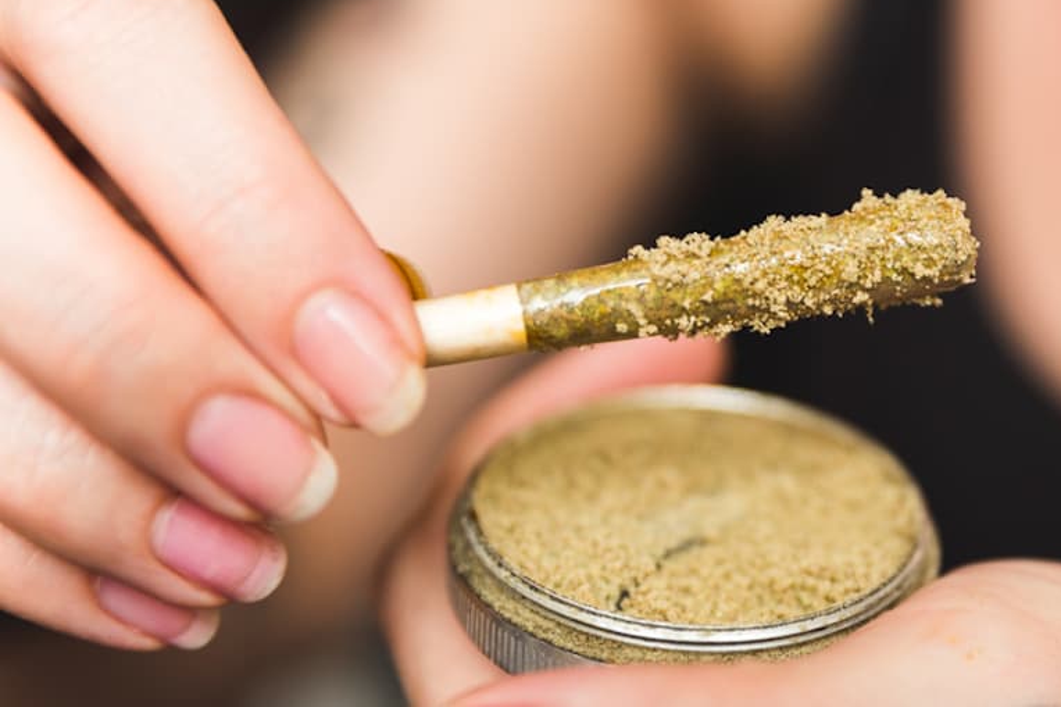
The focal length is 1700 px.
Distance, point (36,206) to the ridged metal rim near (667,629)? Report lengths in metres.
Straight line: 0.082 m.
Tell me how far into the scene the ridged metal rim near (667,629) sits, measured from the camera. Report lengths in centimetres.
Roughly 18.3 cm from the viewpoint.
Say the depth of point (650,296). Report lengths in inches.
About 7.4 in from the camera.
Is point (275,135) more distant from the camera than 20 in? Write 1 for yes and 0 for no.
0
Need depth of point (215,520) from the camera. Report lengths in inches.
Point (215,520) sits about 7.6 in away.
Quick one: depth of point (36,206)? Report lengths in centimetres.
Roughly 18.3 cm from the viewpoint.
